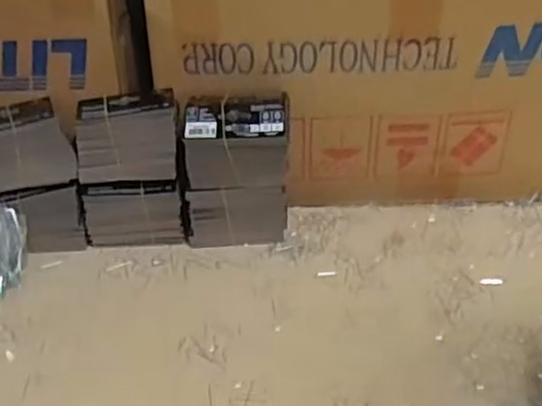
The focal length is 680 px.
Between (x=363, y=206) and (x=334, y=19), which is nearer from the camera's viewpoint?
(x=334, y=19)

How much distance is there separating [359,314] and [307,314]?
0.046 metres

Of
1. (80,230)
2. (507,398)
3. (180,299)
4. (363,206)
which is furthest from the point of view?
(363,206)

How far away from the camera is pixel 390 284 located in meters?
0.659

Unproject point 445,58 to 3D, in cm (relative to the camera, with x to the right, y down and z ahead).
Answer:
(17.1, -14.0, 71.5)

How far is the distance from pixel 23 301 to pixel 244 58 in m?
0.332

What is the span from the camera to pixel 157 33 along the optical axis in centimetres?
71.7

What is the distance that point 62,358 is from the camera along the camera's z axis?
569 mm

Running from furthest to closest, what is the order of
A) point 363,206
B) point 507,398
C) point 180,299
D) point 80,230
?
point 363,206, point 80,230, point 180,299, point 507,398

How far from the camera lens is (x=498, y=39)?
2.323 feet

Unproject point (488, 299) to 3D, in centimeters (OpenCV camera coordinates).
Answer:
(19.8, 9.1, 64.0)

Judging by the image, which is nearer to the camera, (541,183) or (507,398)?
(507,398)

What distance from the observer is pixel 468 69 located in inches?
28.45

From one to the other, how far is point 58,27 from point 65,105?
81mm

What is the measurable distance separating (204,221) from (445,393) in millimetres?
302

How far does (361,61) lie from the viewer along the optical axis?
71.6 cm

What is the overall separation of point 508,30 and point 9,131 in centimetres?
49.7

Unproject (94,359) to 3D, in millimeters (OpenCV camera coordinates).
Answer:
(-152, 135, 567)

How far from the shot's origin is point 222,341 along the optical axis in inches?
23.07

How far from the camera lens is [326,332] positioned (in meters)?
0.595

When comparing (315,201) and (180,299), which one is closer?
(180,299)

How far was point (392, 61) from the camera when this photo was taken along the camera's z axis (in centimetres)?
71.6

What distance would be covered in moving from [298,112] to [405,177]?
0.482ft
